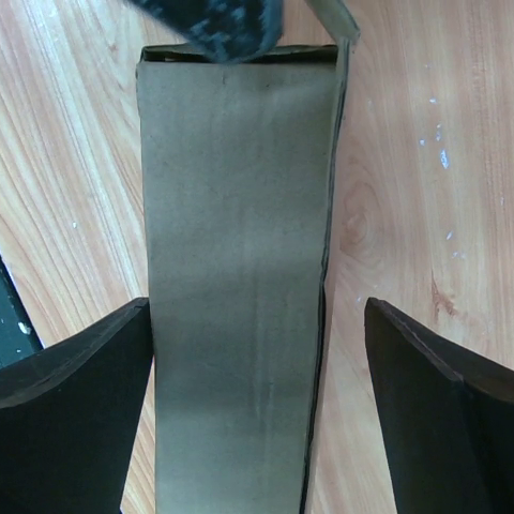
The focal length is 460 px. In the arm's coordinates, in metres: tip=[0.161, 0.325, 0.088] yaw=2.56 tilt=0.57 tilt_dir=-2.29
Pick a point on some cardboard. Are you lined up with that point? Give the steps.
Cardboard: pixel (240, 122)
Where the gripper would land: (241, 309)
Error right in the picture ~ 0.000 m
Error up in the picture ~ 0.059 m
Picture right, in the arm's axes = (cos(yaw), sin(yaw)) = (cos(2.56), sin(2.56)) = (-0.836, 0.549)
Picture up, in the arm's axes = (-sin(yaw), cos(yaw)) = (-0.549, -0.836)
Move = error right * picture right + error up * picture up = 0.000 * (-0.836, 0.549) + 0.059 * (-0.549, -0.836) = (-0.032, -0.049) m
New position = tip + move = (0.161, 0.325) + (-0.032, -0.049) = (0.129, 0.276) m
Length of the move = sqrt((-0.032)**2 + (-0.049)**2) = 0.059 m
Lined up (within 0.02 m)? 0.059 >= 0.02, so no
